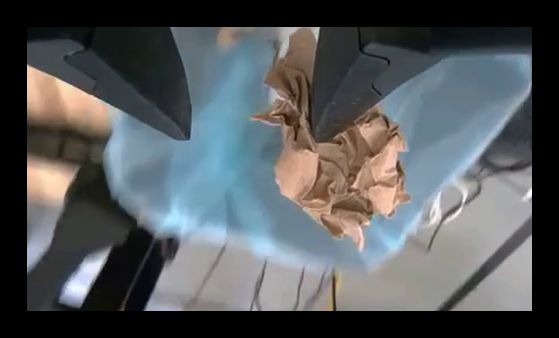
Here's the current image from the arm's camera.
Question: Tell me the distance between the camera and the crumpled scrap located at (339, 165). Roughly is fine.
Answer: around 12cm

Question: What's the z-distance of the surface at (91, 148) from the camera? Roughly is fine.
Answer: around 52cm

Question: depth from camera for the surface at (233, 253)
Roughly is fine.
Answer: around 207cm

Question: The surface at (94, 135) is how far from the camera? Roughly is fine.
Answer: around 53cm

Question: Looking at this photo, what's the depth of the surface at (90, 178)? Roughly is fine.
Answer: around 46cm

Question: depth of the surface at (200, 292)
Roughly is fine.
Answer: around 240cm

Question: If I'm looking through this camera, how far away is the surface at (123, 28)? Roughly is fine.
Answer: around 7cm

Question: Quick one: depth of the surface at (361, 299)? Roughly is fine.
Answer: around 217cm

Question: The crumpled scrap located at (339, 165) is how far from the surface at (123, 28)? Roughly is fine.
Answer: around 8cm

